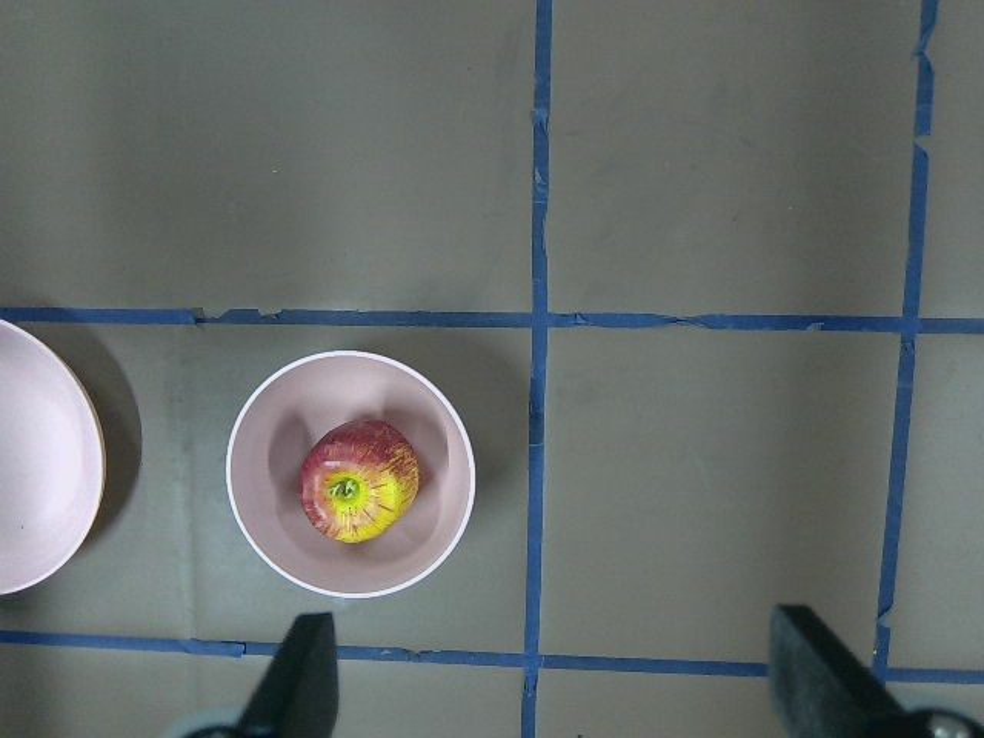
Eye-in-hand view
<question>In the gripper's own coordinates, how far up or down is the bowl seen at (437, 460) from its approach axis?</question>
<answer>down 3.4 cm</answer>
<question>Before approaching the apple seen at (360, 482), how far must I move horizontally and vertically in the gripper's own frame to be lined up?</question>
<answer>left 9.1 cm, down 3.1 cm</answer>
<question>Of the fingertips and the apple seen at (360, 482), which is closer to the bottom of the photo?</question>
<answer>the fingertips</answer>
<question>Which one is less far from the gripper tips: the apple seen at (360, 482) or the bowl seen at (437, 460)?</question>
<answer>the apple</answer>
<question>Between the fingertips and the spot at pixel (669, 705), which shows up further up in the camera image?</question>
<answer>the fingertips</answer>
